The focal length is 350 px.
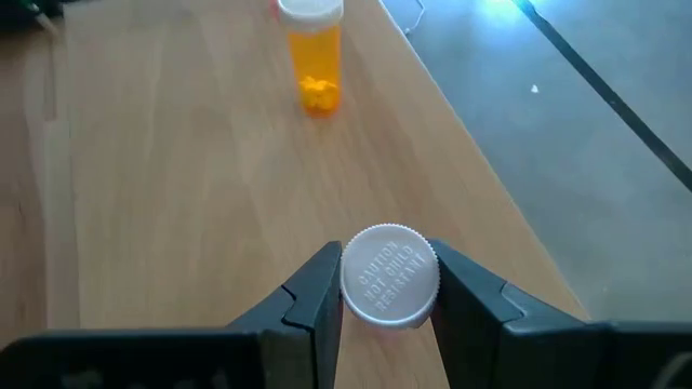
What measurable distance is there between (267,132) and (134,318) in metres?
0.103

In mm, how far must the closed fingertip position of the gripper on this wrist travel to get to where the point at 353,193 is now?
63

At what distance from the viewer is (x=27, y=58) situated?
1.321 feet

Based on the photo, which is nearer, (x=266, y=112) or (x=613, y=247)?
(x=266, y=112)

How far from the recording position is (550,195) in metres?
1.292

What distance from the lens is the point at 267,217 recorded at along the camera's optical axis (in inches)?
6.37

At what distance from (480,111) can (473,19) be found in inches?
22.24

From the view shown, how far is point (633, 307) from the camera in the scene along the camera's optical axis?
1.121 m

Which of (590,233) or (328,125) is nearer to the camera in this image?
(328,125)

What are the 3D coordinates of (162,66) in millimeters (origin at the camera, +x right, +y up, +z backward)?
(-111, 75, -202)

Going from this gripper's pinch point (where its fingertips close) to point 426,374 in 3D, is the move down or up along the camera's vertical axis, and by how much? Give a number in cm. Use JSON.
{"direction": "down", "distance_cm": 5.1}

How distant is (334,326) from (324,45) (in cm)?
11.6

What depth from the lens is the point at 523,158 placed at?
135.8 centimetres

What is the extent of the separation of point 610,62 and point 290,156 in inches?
77.05

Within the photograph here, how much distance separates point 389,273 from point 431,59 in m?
1.657

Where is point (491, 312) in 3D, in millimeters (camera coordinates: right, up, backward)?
(25, -21, -64)

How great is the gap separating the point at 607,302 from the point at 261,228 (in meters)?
1.341

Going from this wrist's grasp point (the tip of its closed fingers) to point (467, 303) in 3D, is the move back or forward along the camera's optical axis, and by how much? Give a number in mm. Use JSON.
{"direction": "back", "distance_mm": 37}

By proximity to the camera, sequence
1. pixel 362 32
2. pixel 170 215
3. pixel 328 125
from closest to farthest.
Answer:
pixel 170 215 → pixel 328 125 → pixel 362 32

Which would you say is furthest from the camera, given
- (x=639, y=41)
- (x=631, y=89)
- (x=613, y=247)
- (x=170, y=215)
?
(x=639, y=41)

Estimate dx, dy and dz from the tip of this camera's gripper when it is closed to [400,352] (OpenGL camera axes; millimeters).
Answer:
(8, -44, -30)

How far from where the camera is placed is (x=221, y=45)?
20.8 cm

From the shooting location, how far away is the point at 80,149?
0.177 meters

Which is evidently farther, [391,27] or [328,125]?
[391,27]

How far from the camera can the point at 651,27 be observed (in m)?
1.705

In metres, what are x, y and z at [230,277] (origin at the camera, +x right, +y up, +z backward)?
(-0.053, -0.035, -0.150)

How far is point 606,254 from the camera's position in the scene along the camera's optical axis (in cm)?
119.5
